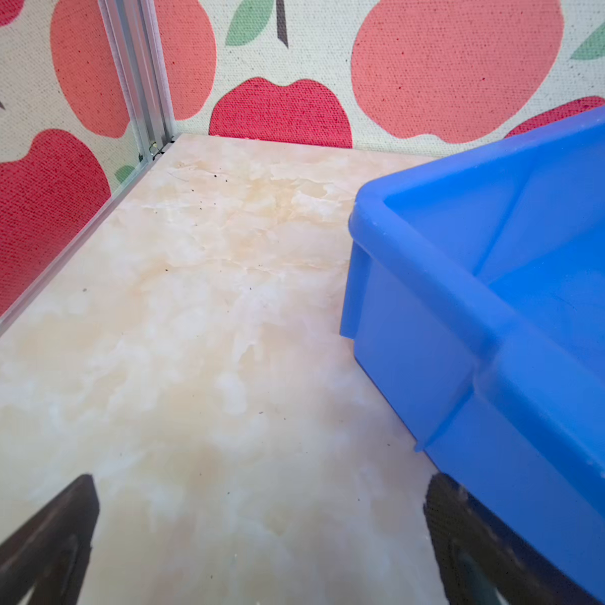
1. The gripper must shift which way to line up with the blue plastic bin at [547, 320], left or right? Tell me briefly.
To grasp the blue plastic bin at [547, 320], the jaws have to slide right.
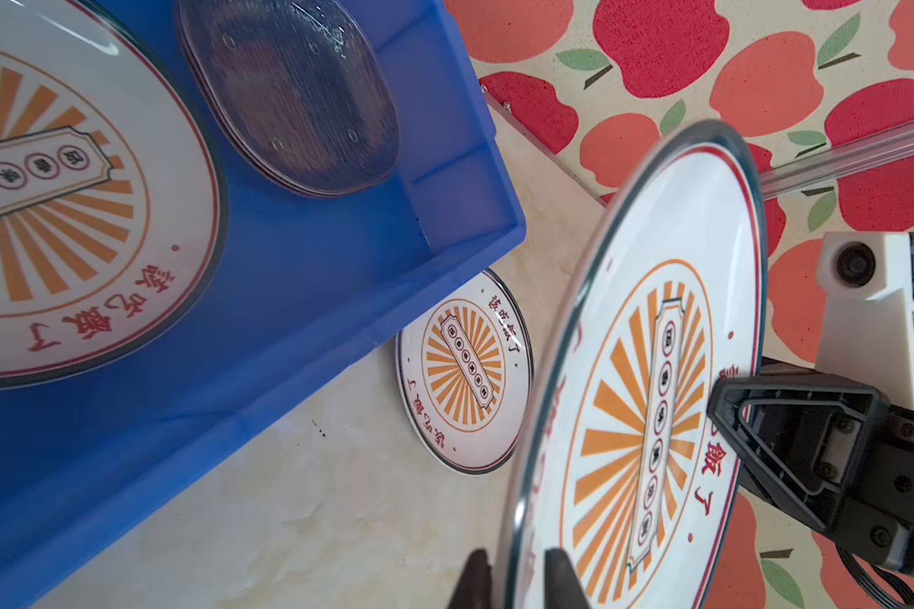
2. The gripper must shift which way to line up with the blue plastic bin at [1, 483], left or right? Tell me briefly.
To grasp the blue plastic bin at [1, 483], the jaws have to slide left.
